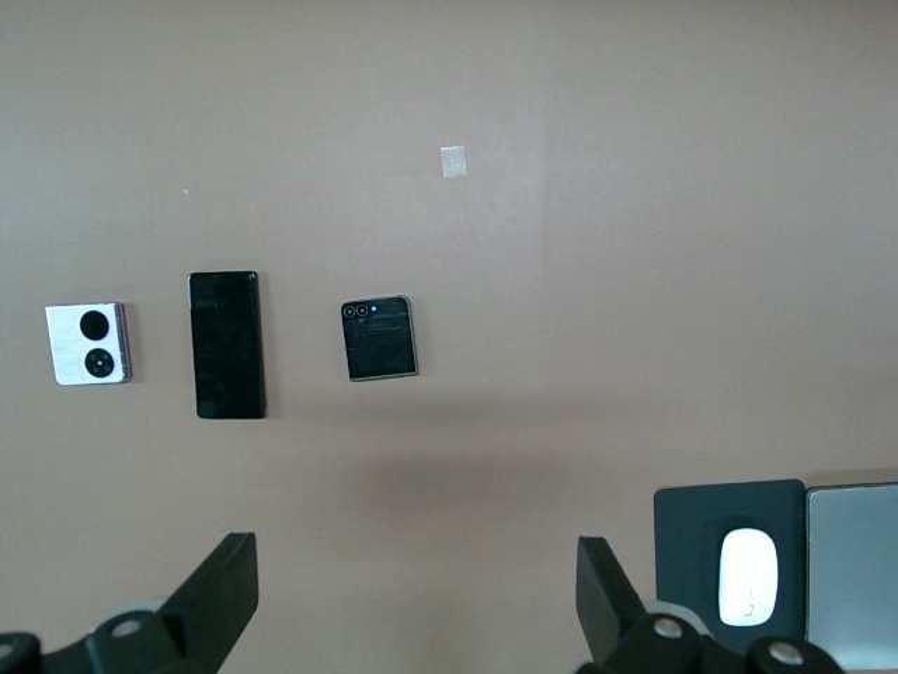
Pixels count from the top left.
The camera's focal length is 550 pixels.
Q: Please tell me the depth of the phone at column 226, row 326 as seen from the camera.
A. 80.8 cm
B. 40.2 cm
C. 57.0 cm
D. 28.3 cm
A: C.
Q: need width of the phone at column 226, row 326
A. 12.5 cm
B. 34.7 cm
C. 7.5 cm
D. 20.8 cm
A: C.
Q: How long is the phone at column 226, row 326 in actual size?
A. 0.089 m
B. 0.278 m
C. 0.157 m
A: C.
